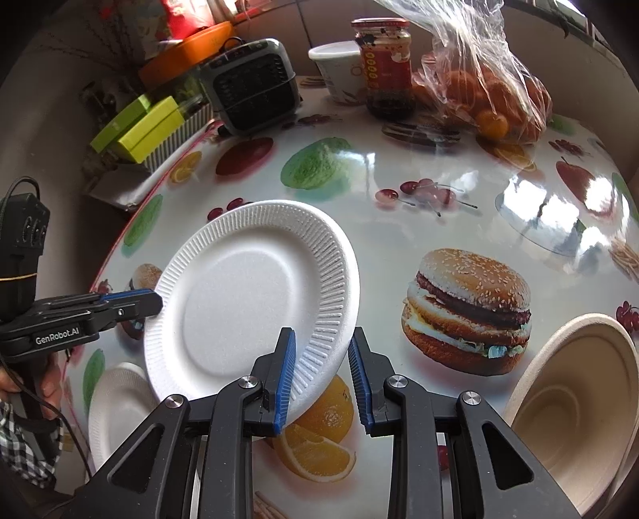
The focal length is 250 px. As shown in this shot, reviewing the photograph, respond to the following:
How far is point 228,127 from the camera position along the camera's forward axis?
29.3 centimetres

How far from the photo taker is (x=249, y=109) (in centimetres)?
27.1

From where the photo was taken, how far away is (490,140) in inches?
8.02

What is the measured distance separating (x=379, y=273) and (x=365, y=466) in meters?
0.127

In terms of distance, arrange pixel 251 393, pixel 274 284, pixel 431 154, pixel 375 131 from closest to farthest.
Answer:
pixel 251 393 < pixel 274 284 < pixel 431 154 < pixel 375 131

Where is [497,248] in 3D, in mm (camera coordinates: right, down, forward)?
(135, -17, 149)

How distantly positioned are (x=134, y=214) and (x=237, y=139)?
21.1 cm

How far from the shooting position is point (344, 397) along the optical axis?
0.435 feet

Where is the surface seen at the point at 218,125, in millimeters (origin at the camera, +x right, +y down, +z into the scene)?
(-194, -282, 386)

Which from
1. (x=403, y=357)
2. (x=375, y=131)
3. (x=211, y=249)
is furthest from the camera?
(x=375, y=131)

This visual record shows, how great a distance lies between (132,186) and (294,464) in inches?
22.27

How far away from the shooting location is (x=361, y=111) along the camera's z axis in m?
0.279

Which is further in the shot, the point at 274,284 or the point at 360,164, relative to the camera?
the point at 360,164

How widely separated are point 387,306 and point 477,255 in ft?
0.260

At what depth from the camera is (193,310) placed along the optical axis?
169 millimetres

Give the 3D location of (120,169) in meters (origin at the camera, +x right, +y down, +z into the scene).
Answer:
(-0.606, -0.313, 0.520)

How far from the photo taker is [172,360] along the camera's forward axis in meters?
0.149

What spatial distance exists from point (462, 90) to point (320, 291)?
27.6cm

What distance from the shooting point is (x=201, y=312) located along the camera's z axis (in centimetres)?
16.6

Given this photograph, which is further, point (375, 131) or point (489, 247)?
point (375, 131)

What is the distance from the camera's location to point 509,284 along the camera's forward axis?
0.135 m

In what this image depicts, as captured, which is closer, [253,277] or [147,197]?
[253,277]

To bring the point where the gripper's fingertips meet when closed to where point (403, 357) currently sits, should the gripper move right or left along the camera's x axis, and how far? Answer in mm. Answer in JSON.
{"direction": "right", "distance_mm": 50}

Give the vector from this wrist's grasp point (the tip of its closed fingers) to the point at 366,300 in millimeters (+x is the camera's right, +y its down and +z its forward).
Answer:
(30, -17, 29)

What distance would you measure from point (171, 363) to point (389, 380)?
0.502ft

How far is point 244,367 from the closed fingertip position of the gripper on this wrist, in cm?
5.2

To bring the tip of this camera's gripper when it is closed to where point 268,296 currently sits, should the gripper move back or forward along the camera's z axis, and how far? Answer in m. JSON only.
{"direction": "forward", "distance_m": 0.025}
